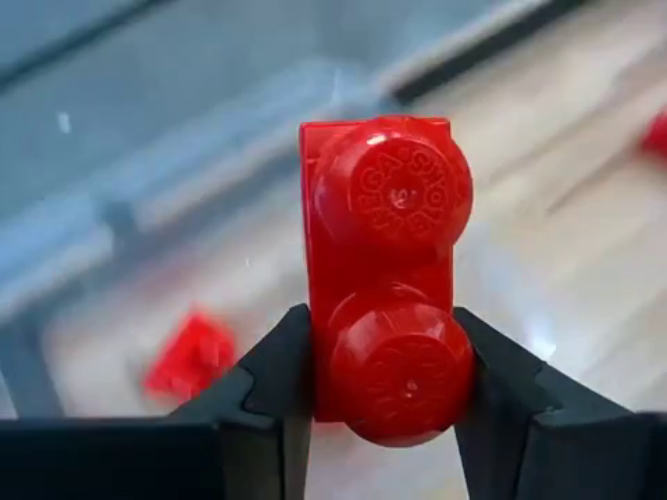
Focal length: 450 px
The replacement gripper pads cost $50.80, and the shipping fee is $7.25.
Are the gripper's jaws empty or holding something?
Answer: Holding something
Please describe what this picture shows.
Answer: A black gripper holds a shiny red plastic block with two round studs above a blurry, pale wood-like surface, with other red items in the background.
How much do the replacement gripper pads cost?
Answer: The replacement gripper pads cost $50.80.
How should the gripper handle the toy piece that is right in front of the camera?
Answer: Grip it by its sides
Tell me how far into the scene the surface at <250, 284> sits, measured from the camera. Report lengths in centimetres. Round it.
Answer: 36
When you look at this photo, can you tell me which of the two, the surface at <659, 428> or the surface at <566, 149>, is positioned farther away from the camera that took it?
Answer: surface at <566, 149>
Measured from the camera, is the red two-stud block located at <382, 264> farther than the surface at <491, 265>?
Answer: no
